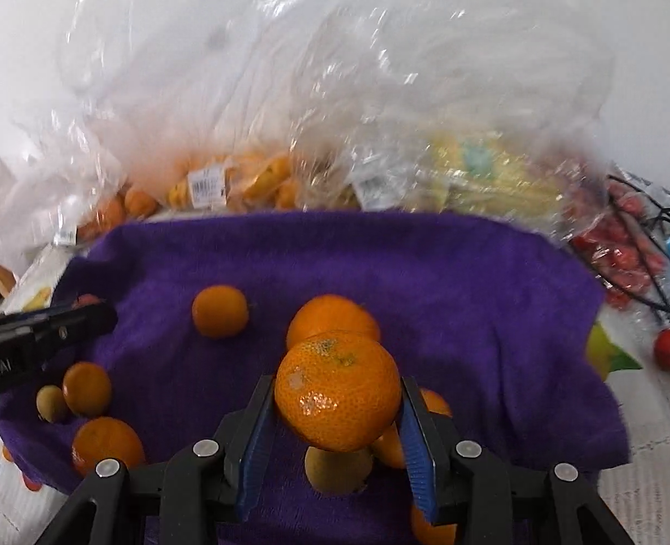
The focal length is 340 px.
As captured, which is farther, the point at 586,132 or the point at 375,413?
the point at 586,132

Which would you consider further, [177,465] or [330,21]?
[330,21]

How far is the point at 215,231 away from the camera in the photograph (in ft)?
0.80

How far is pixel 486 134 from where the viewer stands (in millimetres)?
172

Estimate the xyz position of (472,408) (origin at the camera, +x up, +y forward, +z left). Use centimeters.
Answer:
(-6.4, 14.1, -6.6)

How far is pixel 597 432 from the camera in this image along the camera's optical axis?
87 millimetres

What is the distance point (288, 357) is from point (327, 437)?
2.9 cm

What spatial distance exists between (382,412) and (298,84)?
0.21 metres

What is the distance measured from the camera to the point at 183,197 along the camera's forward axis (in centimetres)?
32.1

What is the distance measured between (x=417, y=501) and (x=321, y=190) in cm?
22.3

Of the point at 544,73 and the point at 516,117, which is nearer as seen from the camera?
the point at 544,73

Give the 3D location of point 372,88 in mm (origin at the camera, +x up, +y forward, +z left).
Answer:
(113, 182, -23)

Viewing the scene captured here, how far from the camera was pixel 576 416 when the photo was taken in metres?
0.10

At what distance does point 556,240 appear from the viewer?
18.3cm

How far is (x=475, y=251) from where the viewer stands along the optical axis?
0.20 metres

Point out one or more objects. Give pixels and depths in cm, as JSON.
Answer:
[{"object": "mandarin", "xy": [338, 390], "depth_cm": 9.2}]

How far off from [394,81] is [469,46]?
5.1cm

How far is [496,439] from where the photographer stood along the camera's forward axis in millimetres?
125
